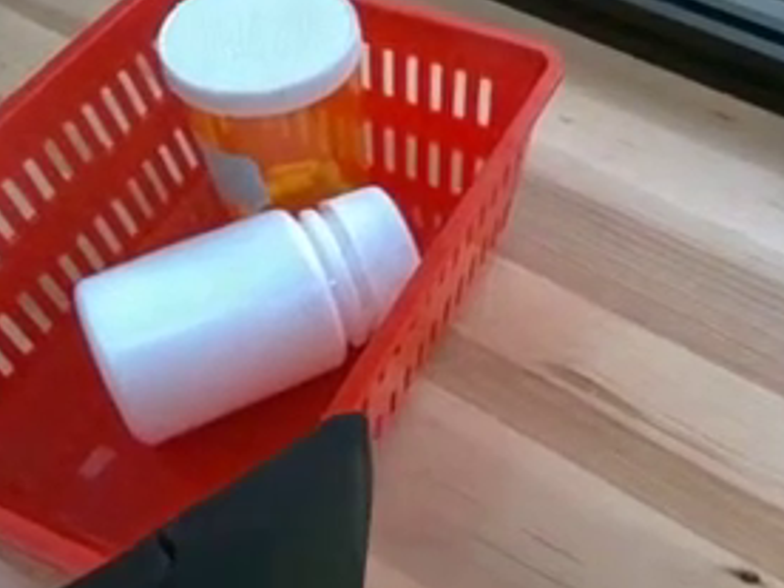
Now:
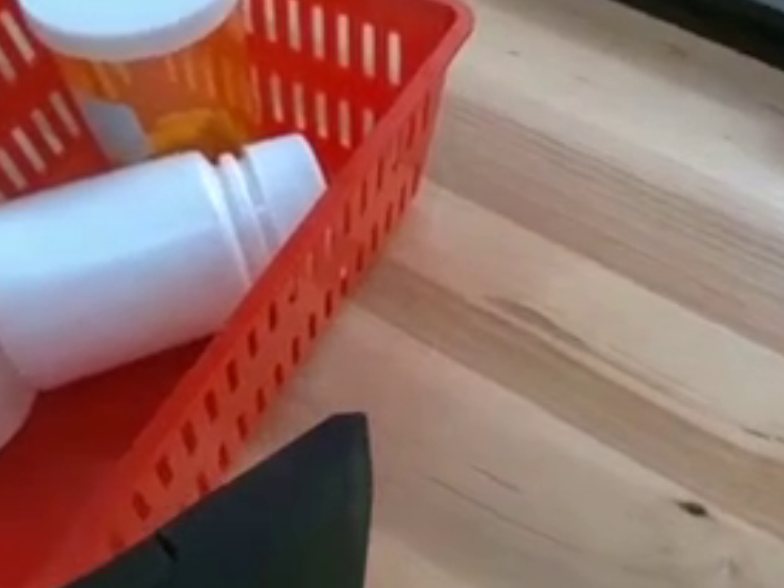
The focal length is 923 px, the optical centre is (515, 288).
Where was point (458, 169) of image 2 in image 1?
[514, 235]
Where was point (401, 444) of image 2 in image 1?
[457, 509]
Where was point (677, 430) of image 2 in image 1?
[728, 496]
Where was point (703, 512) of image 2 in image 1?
[756, 580]
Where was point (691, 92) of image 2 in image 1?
[737, 157]
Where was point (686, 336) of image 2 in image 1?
[735, 402]
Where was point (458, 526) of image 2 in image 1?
out of view
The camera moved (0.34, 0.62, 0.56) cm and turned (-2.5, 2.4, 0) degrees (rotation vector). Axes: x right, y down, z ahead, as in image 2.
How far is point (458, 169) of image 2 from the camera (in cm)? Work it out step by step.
Match in image 1: (514, 235)
Lens distortion: small
With the camera's turn undone = (514, 235) rotated by (2.5, -2.4, 0) degrees = (475, 194)
Parallax in y = 194 − 169 = 25 px
Pixels from centre = 194 − 288 = -94 px
Depth = (focal length × move down − pixels from centre × move ahead) / parallax = (923 × 0.62 − (-94) × 0.56) / 25 = (572.26 − (-52.64)) / 25 = 624.9 / 25 = 25.0 cm
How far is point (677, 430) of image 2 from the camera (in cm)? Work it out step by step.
Match in image 1: (728, 496)
Lens distortion: small
With the camera's turn undone = (728, 496) rotated by (2.5, -2.4, 0) degrees = (686, 452)
Parallax in y = 452 − 430 = 22 px
Pixels from centre = 452 − 288 = 164 px
Depth = (focal length × move down − pixels from centre × move ahead) / parallax = (923 × 0.62 − 164 × 0.56) / 22 = (572.26 − 91.84) / 22 = 480.42 / 22 = 21.8 cm
